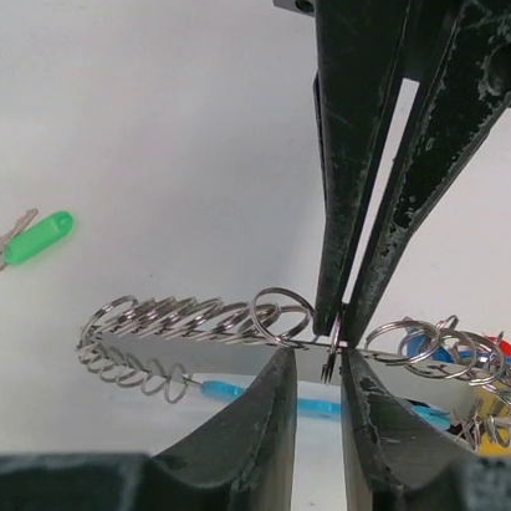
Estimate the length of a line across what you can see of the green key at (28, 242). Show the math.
Actual size ~ 5.0 cm
Edges: (4, 258), (72, 216)
Size in pixels = sqrt((72 - 4)**2 + (258 - 216)**2) = 80 px
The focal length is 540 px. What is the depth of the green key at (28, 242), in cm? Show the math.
Distance = focal length * actual size / size in pixels = 540 * 5.0 / 80 = 33.8 cm
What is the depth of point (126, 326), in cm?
17.1
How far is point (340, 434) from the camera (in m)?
0.266
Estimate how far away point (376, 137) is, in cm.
11.0
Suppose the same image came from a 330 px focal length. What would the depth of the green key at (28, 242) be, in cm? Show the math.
Distance = focal length * actual size / size in pixels = 330 * 5.0 / 80 = 20.6 cm
